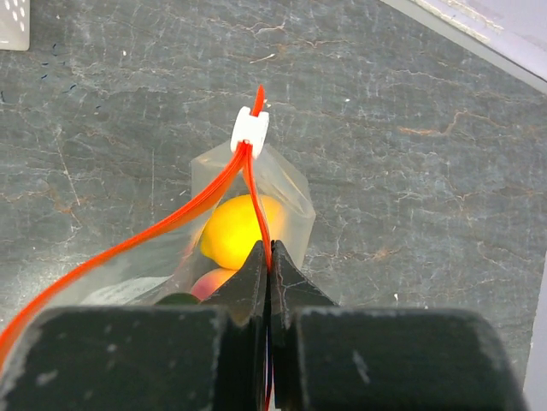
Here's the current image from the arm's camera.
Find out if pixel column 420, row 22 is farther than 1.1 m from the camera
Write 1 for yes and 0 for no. 0
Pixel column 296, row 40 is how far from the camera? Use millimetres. 418
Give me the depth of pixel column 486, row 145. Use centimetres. 48.2
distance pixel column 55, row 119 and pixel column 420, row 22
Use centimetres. 48.7
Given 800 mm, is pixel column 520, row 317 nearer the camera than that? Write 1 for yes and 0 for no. 1
